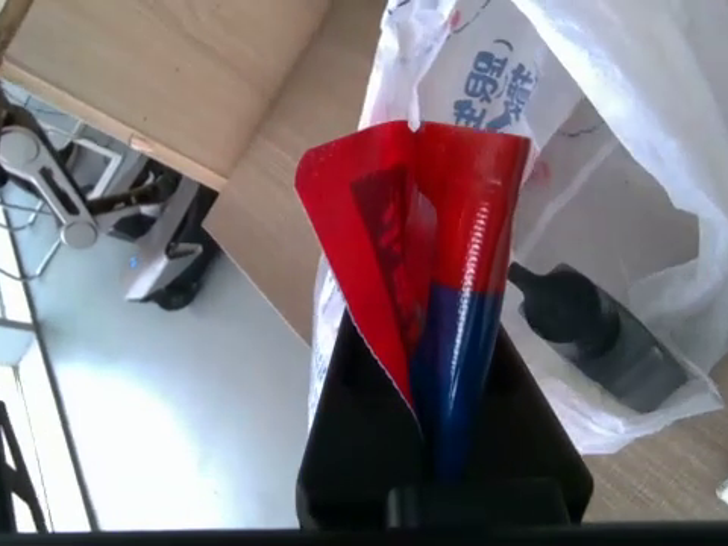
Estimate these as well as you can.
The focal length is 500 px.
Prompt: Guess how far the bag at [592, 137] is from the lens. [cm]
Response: 34.3 centimetres

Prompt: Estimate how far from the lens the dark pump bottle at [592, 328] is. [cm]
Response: 20.3 centimetres

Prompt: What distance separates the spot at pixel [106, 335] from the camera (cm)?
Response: 213.8 centimetres

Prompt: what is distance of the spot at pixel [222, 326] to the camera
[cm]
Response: 171.2 centimetres

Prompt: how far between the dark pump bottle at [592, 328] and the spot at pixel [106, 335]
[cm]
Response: 229.2 centimetres

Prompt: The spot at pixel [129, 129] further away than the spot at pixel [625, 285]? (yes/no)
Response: yes

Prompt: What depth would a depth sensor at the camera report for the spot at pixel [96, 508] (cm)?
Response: 181.6 centimetres

